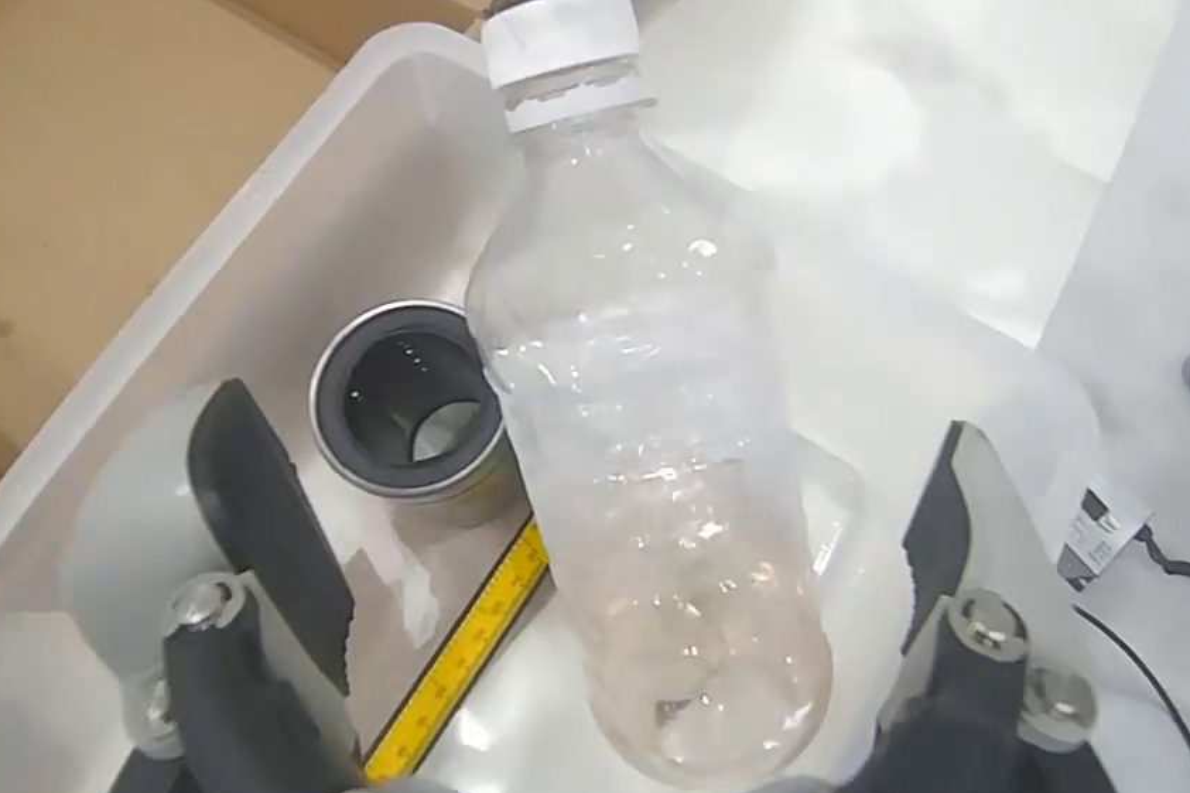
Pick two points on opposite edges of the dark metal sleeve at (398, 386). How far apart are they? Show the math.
Real size ≈ 5.2 cm
Endpoints: (378, 307), (428, 503)
Size in the image = √((428 − 378)² + (503 − 307)²) = 202 px
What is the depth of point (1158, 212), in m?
1.08
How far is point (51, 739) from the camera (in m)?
0.17
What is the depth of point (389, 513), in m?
0.23
